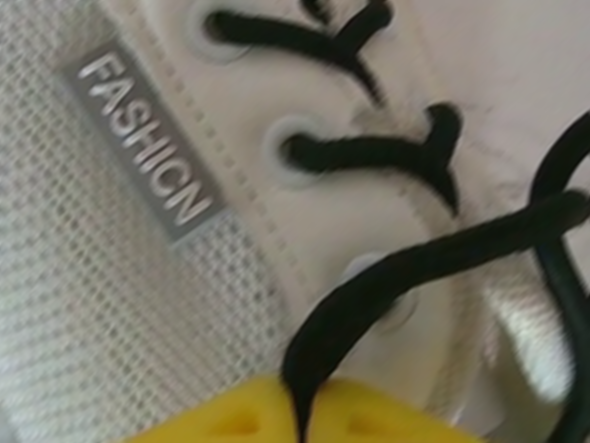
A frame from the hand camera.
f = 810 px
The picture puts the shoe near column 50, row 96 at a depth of 4 inches.
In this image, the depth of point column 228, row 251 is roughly 4 inches.
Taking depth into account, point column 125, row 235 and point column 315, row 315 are 1 inch apart.
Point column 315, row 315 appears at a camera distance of 3 inches.
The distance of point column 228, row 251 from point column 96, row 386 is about 1 inch.
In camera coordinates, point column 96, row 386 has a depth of 4 inches.
